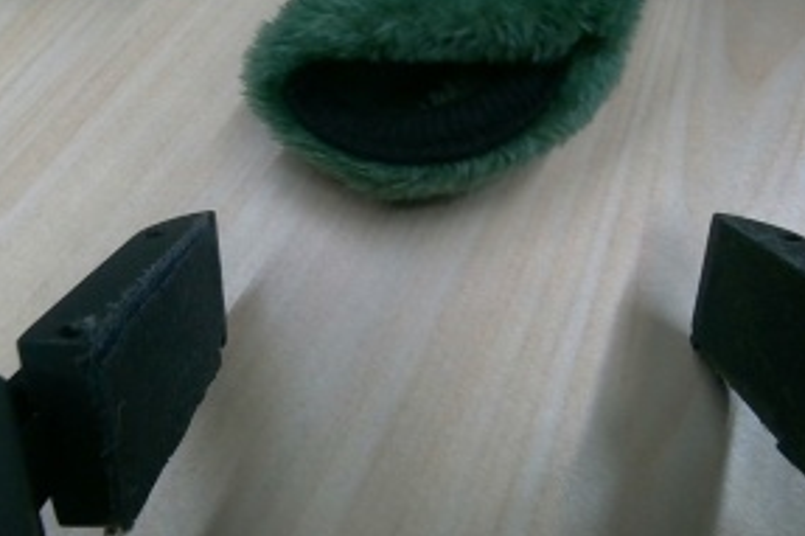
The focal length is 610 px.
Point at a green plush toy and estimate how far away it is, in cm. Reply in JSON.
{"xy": [433, 63], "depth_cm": 10.7}
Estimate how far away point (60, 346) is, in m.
0.056
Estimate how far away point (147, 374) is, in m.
0.066
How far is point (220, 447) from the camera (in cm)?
9.5
